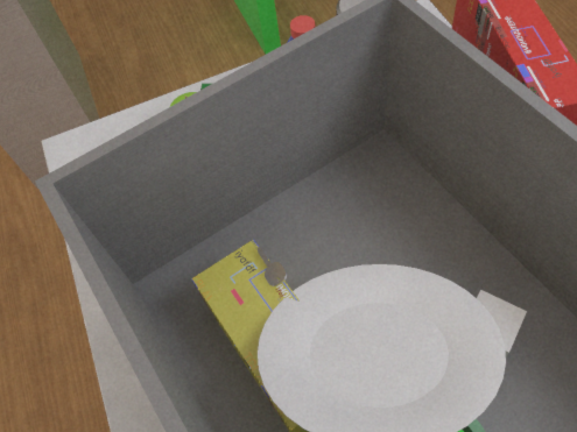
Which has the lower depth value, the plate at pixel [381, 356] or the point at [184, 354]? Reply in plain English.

The plate at pixel [381, 356] is nearer.

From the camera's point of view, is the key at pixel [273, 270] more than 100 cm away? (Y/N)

N.

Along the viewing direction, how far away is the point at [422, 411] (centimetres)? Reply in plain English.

Estimated at 47.1 cm.

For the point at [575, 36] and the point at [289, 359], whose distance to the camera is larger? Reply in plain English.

The point at [575, 36] sits farther back.

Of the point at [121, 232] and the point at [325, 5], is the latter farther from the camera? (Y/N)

Y.

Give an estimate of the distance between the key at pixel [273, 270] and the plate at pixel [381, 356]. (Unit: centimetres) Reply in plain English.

That's roughly 14.0 cm.

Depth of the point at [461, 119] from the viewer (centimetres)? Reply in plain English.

That's 60.7 cm.

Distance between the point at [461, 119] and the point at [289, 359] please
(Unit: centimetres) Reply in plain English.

Just about 30.0 cm.

